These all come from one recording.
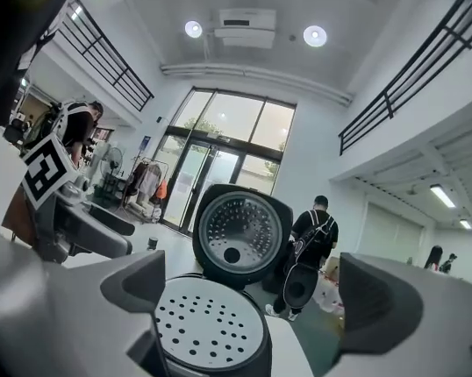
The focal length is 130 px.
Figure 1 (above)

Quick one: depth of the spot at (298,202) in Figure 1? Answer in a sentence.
The depth is 8.6 ft.
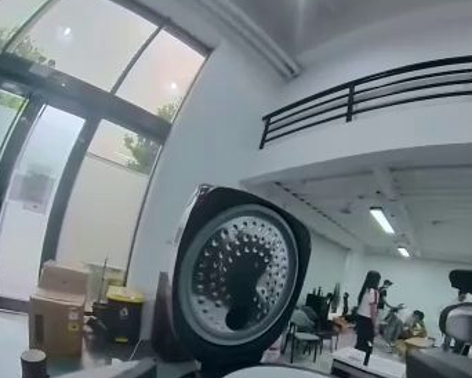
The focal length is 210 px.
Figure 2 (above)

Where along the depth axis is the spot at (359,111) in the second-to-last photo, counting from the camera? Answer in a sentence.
It's 6.7 ft away.
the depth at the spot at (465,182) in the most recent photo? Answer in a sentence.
I'd say 5.3 ft.
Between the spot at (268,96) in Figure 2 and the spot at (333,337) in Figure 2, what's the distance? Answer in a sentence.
They're about 16.5 ft apart.
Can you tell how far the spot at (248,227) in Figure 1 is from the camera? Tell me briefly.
Somewhere near 1.2 ft.
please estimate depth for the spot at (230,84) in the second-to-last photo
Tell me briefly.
Somewhere near 11.5 ft.
